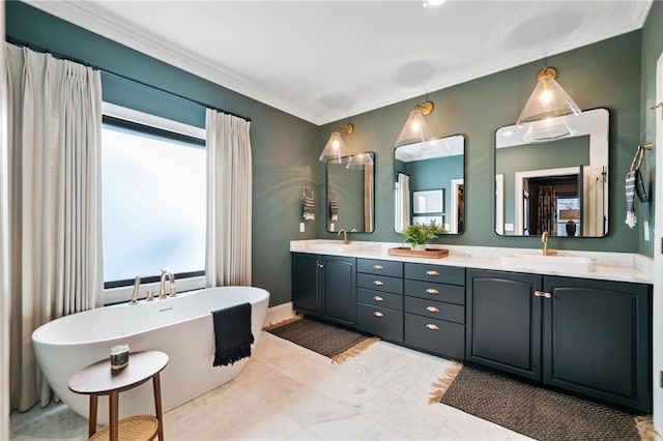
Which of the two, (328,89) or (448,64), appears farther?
(328,89)

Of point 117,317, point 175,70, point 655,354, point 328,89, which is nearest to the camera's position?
point 655,354

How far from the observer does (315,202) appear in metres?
4.11

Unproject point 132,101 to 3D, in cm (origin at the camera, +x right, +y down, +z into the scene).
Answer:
(-169, -100, 243)

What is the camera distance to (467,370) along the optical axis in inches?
94.5

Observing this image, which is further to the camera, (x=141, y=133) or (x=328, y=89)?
(x=328, y=89)

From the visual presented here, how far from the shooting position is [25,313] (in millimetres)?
1853

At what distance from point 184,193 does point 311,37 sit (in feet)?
6.12

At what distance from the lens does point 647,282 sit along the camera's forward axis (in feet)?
5.72

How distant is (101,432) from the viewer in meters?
1.48

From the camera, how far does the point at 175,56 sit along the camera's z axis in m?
2.62

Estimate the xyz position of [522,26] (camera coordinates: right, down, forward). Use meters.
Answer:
(1.48, -1.50, 2.23)

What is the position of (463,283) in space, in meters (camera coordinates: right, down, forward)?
(1.12, 0.53, 2.44)

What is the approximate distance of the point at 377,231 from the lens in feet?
11.9

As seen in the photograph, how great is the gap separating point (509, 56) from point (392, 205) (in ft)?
5.90

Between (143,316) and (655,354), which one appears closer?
(655,354)

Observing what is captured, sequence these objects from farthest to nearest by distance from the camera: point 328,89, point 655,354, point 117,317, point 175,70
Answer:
point 328,89 → point 175,70 → point 117,317 → point 655,354

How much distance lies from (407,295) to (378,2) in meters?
2.40

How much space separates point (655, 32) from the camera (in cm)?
187

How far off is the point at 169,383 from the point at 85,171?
1.62 m

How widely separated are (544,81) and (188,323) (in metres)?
3.12

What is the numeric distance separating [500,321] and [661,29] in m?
2.14

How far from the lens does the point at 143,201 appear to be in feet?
8.52
